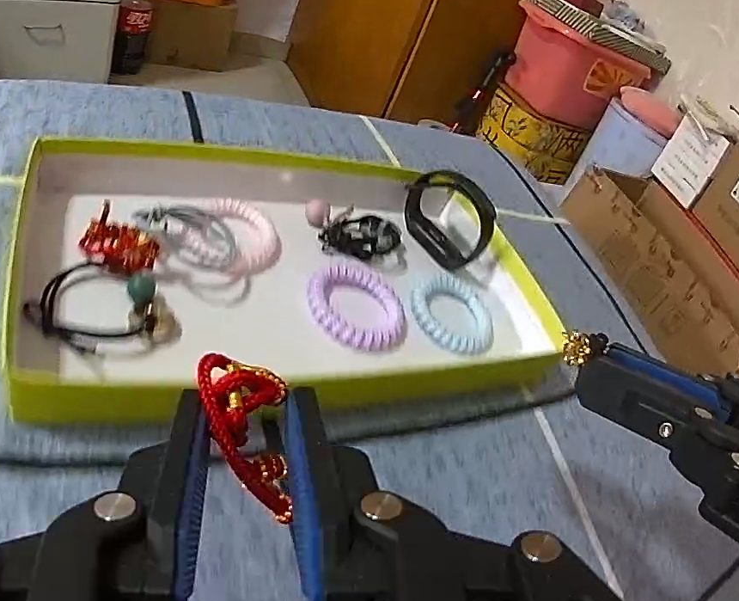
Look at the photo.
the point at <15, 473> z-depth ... 14.8 cm.
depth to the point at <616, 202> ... 76.4 cm.
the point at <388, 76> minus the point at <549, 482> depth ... 88.5 cm.
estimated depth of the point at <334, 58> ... 139.6 cm.
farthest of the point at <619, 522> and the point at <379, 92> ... The point at <379, 92>.
